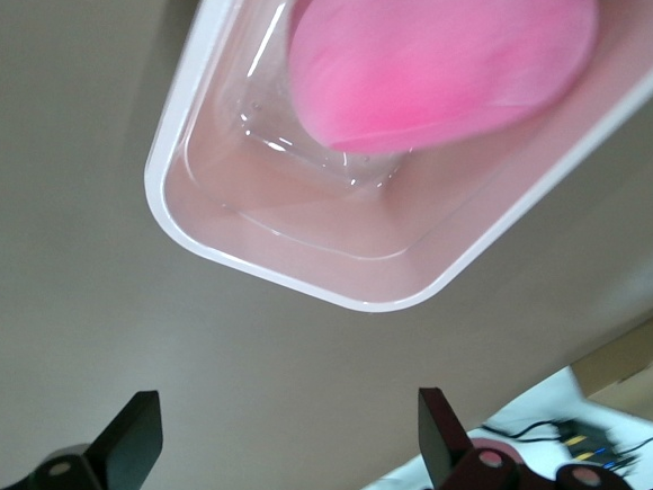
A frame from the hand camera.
1. Report the depth value at the spot at pixel (x=265, y=261). Reply in plain English.
Depth: 32.7 centimeters.
2. Depth to the spot at pixel (x=459, y=283), please. Reply in plain English.
Depth: 55.1 centimeters.
3. So how far away from us is the spot at pixel (x=412, y=448) in this picture? Reply in plain English.
Estimated at 86.9 centimeters.
